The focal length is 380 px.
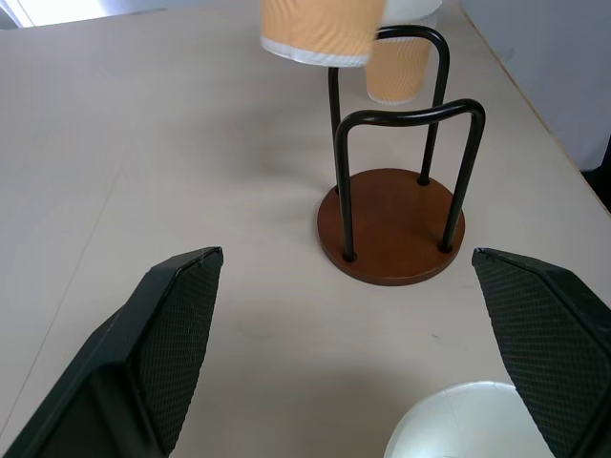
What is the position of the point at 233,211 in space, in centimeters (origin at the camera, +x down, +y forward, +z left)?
(-1.5, 30.0, 5.7)

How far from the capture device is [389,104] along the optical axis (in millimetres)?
356

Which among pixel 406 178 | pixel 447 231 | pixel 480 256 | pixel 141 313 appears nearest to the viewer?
pixel 141 313

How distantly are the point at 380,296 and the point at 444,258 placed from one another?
47 millimetres

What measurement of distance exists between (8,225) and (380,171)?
326 millimetres

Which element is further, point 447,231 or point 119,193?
point 119,193

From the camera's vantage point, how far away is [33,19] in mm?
745

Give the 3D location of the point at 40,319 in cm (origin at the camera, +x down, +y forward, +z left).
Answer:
(6.3, 26.3, 18.7)

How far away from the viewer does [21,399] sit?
22.9cm

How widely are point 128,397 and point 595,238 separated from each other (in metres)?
0.290

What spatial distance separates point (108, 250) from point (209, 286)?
24.0cm

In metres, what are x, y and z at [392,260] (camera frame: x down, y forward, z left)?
(0.020, 0.243, -0.056)

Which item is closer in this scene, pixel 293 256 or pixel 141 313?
pixel 141 313

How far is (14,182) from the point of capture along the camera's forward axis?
36.7 centimetres

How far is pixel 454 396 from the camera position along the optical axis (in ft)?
0.407

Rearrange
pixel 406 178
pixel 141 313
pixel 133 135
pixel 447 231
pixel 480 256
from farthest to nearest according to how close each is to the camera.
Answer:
pixel 133 135 → pixel 406 178 → pixel 447 231 → pixel 480 256 → pixel 141 313

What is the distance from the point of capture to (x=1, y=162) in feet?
1.291

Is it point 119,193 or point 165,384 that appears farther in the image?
point 119,193

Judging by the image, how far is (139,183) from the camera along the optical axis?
34.0 cm

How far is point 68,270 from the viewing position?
0.287m

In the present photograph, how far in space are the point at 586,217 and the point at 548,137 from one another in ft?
0.273

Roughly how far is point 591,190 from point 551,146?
0.050 m

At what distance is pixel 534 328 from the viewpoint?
3.04 inches
